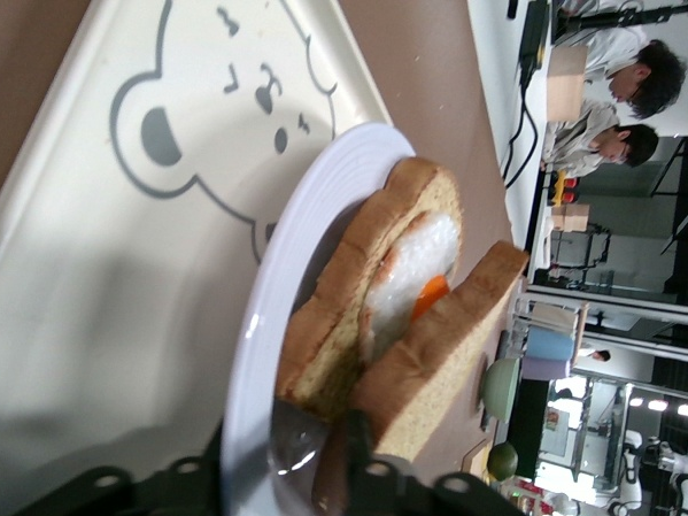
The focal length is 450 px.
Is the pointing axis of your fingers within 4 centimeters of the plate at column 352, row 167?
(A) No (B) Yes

(A)

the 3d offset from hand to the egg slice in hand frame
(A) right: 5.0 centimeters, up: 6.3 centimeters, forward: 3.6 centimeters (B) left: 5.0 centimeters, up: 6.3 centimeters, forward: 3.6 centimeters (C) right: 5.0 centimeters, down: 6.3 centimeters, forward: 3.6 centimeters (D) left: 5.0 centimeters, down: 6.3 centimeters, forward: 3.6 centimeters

(A)

